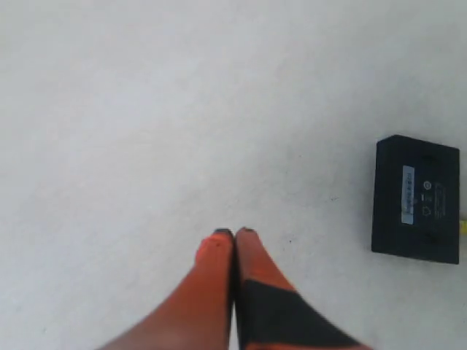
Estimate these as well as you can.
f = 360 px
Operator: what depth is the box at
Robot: roughly 24.4 cm
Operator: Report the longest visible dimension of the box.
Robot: roughly 8.0 cm
